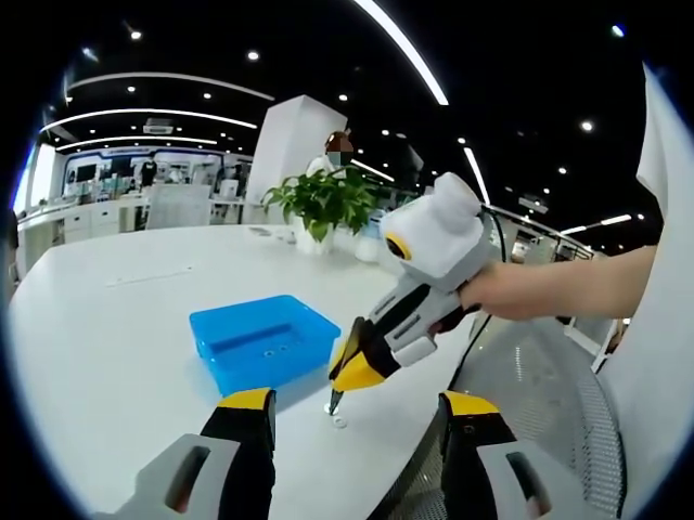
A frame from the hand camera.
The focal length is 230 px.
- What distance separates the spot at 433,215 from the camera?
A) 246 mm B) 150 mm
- B)
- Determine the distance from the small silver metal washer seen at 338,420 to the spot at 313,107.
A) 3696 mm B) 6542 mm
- A)
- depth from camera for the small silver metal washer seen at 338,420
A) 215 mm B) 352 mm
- A)
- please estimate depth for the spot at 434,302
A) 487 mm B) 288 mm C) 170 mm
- C)
